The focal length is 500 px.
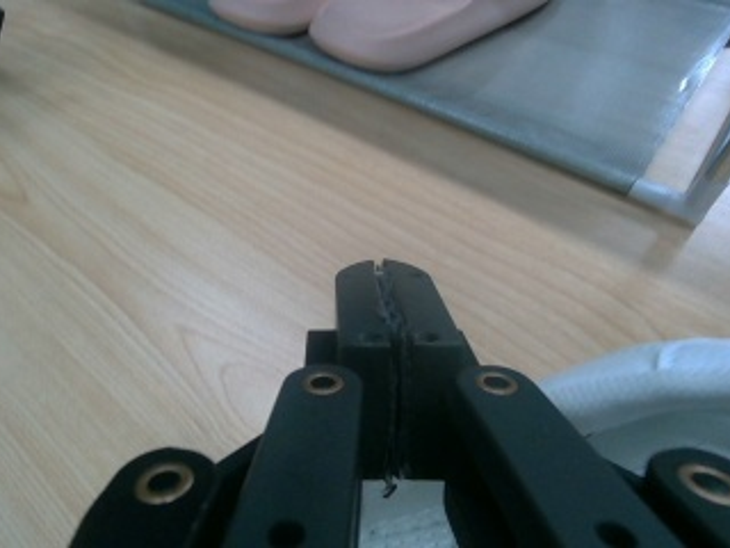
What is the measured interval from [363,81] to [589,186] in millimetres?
157

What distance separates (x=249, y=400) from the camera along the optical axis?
0.200 meters

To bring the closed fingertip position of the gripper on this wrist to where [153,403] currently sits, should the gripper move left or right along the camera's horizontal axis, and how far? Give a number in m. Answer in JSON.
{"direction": "left", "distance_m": 0.089}

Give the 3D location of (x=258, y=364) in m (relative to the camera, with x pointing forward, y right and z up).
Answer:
(0.210, -0.046, -0.039)

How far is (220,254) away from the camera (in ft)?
0.813

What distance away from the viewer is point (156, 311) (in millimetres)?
226

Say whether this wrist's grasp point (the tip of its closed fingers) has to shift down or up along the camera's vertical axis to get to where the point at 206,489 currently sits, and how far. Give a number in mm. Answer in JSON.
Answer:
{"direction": "down", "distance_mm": 18}

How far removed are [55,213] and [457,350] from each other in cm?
26.9

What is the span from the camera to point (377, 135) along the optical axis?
12.06 inches

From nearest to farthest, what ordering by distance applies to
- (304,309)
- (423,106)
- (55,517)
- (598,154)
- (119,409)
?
(55,517)
(119,409)
(304,309)
(598,154)
(423,106)

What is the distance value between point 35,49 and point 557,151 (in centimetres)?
40.1

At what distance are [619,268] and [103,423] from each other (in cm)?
24.0

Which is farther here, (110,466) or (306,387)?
(110,466)

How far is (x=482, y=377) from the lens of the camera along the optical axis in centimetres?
7.4

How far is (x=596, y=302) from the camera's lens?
0.231 m

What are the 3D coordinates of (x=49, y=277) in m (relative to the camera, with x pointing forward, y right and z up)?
(0.239, -0.159, -0.002)

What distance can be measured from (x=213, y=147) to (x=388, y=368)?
258mm

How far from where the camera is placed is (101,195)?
276 millimetres

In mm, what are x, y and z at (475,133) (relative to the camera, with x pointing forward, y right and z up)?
(304, 67, 85)

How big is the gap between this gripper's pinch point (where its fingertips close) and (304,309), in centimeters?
11.9

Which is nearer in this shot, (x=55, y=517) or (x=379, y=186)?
(x=55, y=517)

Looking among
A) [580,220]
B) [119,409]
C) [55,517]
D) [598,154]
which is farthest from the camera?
[598,154]

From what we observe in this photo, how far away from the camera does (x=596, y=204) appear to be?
0.269 meters

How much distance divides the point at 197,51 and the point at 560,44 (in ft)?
0.883

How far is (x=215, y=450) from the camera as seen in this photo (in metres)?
0.187

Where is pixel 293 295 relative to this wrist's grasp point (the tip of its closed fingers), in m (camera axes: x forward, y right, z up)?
(0.120, -0.036, -0.004)

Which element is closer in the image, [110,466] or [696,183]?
[110,466]
